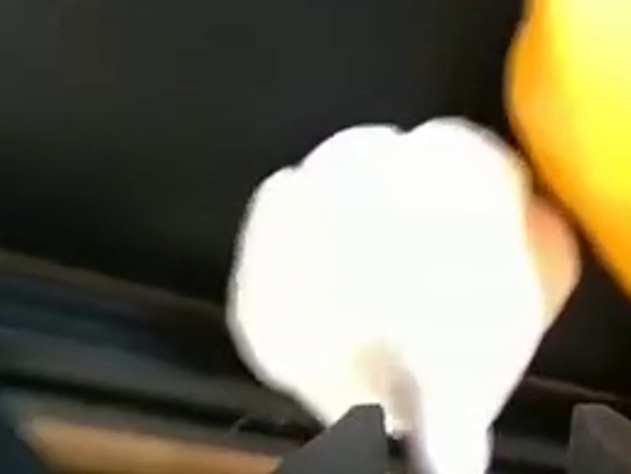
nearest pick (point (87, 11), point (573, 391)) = Point (87, 11).
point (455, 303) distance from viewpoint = 14 cm.
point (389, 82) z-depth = 16 cm.
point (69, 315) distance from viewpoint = 17 cm.
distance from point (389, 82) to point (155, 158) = 5 cm.
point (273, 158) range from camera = 16 cm.
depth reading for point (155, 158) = 16 cm.
